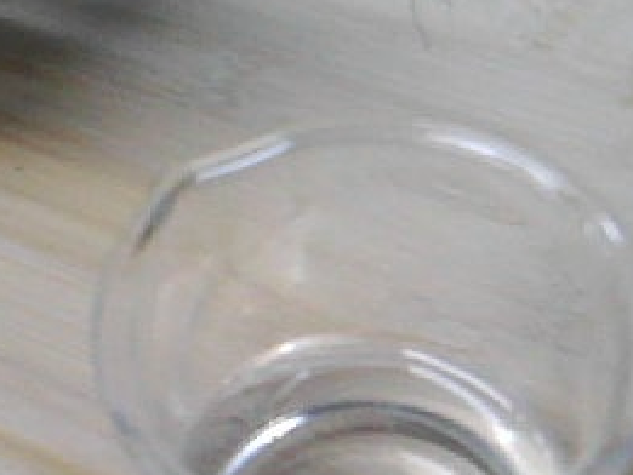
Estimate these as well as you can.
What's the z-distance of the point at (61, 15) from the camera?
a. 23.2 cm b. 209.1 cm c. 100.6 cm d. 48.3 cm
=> a. 23.2 cm
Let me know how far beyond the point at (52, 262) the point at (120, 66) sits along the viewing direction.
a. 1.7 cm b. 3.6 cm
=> b. 3.6 cm
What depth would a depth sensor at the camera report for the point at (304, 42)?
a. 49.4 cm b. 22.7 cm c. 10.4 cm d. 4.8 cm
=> b. 22.7 cm
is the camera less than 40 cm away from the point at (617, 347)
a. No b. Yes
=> b. Yes
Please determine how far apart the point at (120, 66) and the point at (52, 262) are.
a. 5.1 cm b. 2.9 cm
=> a. 5.1 cm
